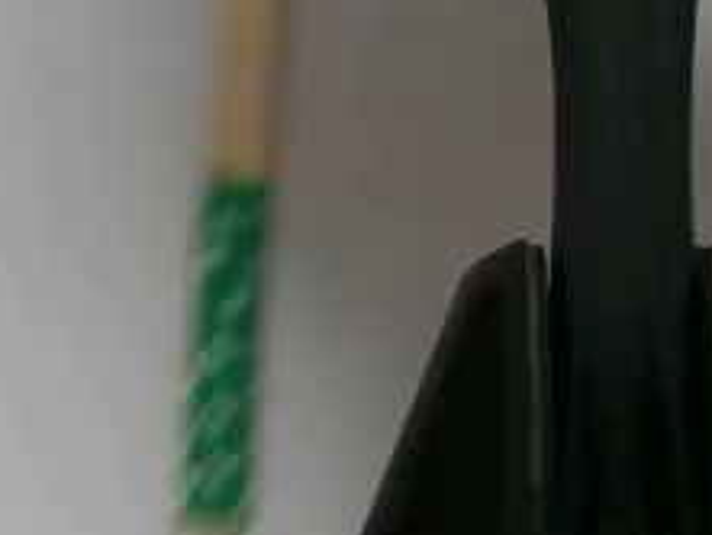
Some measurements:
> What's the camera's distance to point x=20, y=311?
Depth: 22.5 cm.
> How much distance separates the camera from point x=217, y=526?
Roughly 21.6 cm from the viewpoint.
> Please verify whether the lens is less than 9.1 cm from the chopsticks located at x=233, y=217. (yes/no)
No
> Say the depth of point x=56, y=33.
Maybe 22.3 cm.
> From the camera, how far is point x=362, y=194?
It's roughly 21.1 cm from the lens.
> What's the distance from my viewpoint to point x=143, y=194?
Estimated at 22.0 cm.
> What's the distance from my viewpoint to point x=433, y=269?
20.8 cm.
